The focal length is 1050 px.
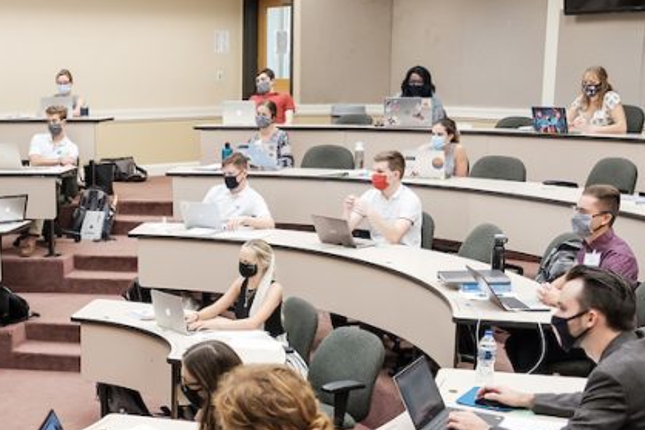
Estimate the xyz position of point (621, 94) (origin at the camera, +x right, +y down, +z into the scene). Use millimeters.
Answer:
(2981, -1189, 11494)

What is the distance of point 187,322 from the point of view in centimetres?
563

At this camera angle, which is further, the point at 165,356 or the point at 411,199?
the point at 411,199

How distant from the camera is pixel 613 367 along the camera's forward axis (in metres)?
3.52

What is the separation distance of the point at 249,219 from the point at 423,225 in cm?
127

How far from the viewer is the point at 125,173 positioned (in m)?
12.3

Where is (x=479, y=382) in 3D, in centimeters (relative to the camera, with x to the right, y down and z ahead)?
(64, 70, 442)

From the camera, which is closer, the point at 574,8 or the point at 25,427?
the point at 25,427

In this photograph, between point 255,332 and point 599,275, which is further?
point 255,332

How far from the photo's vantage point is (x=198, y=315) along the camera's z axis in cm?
584

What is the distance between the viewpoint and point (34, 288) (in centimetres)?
875

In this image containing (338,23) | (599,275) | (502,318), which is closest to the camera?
(599,275)

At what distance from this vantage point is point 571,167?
9665mm

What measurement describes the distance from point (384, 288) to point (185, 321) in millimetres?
1564

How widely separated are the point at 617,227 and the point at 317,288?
2118 millimetres

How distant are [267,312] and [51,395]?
2.03 m

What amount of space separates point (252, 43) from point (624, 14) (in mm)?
5224

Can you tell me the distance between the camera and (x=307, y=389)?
238 cm

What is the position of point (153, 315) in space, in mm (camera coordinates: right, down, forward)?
(-953, 564, 5853)

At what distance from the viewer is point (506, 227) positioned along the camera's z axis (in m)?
8.35

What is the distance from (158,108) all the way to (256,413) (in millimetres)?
11988

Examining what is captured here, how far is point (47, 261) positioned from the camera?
8.78m

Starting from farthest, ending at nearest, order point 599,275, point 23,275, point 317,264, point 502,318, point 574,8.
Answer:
point 574,8 → point 23,275 → point 317,264 → point 502,318 → point 599,275
